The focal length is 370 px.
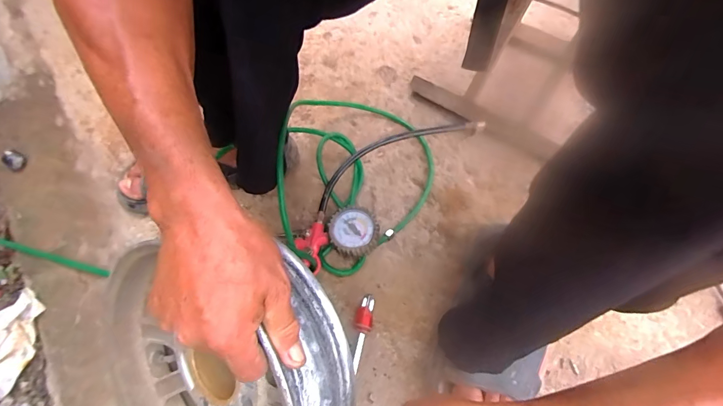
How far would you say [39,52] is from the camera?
78.7 centimetres

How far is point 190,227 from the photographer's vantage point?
0.236m

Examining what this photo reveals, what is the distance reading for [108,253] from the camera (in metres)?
0.558

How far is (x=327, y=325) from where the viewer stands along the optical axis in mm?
319

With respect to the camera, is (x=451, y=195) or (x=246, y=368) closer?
(x=246, y=368)

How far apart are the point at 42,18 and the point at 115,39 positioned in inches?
36.07

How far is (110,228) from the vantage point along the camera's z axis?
58.5 cm

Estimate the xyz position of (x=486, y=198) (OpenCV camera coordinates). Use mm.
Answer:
(198, -7, 607)

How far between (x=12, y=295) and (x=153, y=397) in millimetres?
347

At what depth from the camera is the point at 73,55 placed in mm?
767

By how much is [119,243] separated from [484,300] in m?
0.535

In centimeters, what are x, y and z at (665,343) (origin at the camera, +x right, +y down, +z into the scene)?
(39.3, 18.3, 51.0)

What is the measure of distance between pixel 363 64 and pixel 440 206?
34.6cm

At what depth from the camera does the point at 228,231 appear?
9.38 inches

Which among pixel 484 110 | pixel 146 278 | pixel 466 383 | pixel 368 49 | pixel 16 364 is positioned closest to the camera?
pixel 146 278

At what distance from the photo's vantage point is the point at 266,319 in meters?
0.256

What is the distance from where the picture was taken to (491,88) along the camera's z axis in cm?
69.6

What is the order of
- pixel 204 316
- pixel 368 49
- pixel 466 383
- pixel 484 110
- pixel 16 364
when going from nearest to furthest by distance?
pixel 204 316 → pixel 466 383 → pixel 16 364 → pixel 484 110 → pixel 368 49

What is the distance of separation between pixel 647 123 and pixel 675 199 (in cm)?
6.5

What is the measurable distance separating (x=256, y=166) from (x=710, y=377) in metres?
0.379

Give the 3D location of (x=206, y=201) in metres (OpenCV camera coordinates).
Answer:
(-0.101, 0.000, 0.237)

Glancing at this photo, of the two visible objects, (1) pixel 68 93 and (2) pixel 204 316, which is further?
(1) pixel 68 93

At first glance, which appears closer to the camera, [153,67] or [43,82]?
[153,67]
